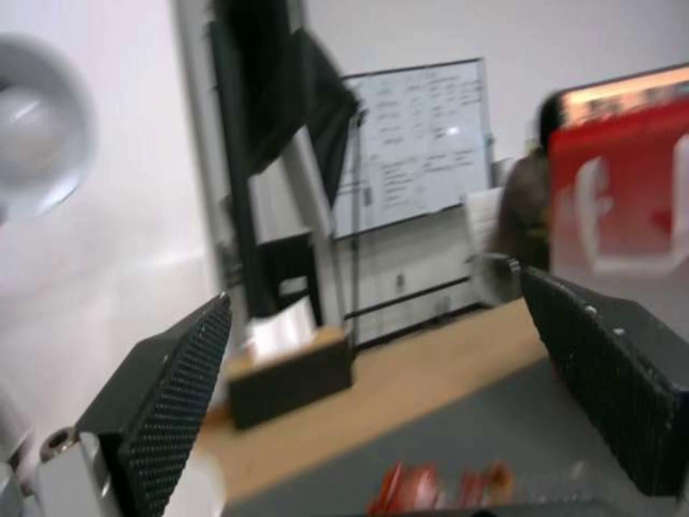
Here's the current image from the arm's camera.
Determine whether the spot at [388, 141] is located at a distance greater than 1 meter from the camera.
=> yes
Determine whether the spot at [41, 426] is located at a distance greater than 1 meter from the camera.
=> no
Determine whether the spot at [682, 285] is located at a distance greater than 0.2 meters from the camera.
=> yes
